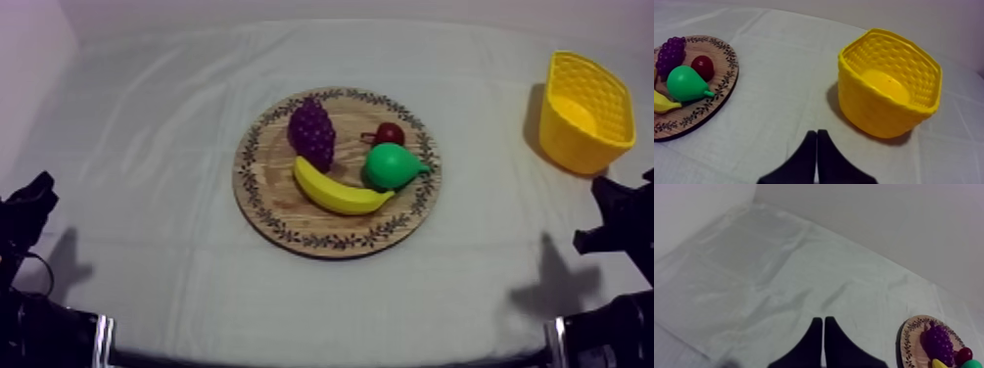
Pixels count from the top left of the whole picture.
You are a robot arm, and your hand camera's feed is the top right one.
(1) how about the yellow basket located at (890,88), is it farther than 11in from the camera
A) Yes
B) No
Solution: A) Yes
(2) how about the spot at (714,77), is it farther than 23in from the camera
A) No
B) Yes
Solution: A) No
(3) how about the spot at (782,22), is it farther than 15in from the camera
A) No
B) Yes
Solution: B) Yes
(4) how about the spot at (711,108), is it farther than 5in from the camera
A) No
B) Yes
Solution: B) Yes
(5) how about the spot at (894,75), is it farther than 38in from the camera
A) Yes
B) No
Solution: B) No
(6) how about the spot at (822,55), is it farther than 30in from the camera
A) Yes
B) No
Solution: B) No
